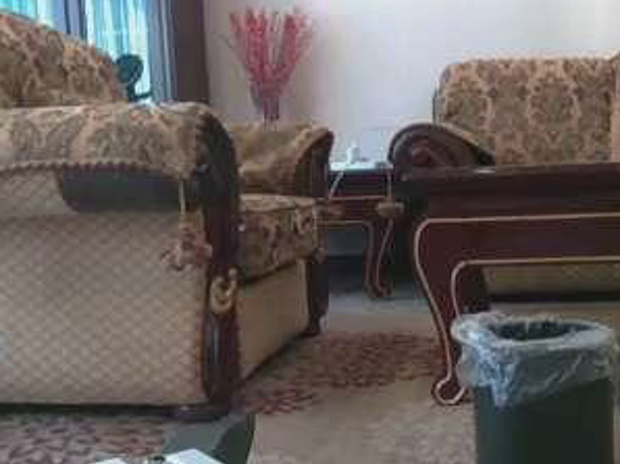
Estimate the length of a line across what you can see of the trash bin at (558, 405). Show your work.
Real size: about 20.8 cm
Edge pixels: (475, 405), (612, 405)
Size in the image = 612 - 475 = 137 px
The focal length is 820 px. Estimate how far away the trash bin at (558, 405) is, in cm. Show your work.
Depth = focal length * real size / size in the image = 820 * 20.8 / 137 = 124.5 cm
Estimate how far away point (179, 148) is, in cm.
154.6
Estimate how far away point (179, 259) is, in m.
1.52
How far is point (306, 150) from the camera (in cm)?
246.7
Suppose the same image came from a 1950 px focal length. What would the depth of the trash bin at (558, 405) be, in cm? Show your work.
Depth = focal length * real size / size in the image = 1950 * 20.8 / 137 = 296.1 cm
